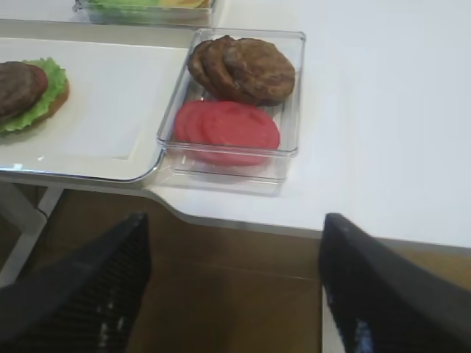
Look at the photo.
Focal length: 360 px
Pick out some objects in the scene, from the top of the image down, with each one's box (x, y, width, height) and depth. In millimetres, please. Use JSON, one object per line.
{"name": "clear plastic container", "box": [74, 0, 149, 28], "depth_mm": 490}
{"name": "white tray", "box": [0, 21, 192, 161], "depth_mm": 464}
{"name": "clear plastic container", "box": [157, 29, 148, 155], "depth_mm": 416}
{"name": "brown meat patty", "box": [202, 36, 57, 69], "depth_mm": 382}
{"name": "brown meat patty", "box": [224, 38, 72, 63], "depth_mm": 390}
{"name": "brown meat patty", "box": [187, 40, 37, 60], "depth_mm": 391}
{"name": "green lettuce leaf", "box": [0, 57, 67, 76], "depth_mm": 430}
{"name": "brown meat patty", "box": [0, 62, 42, 59], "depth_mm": 391}
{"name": "red tomato slice", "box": [29, 65, 19, 30], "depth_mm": 414}
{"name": "red tomato slice", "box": [203, 101, 77, 65], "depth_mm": 369}

